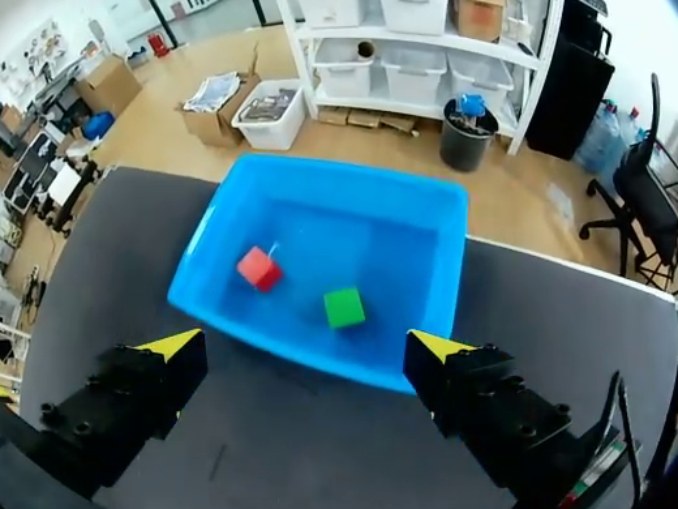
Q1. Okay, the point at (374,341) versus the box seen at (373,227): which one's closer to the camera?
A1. the point at (374,341)

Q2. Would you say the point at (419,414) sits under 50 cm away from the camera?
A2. yep

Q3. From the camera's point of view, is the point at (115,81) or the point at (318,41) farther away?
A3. the point at (115,81)

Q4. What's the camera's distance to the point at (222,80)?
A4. 129.9 cm

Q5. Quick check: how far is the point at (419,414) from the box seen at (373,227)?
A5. 19.0 cm

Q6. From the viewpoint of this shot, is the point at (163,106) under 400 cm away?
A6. yep

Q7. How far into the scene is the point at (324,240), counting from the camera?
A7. 28.5 cm

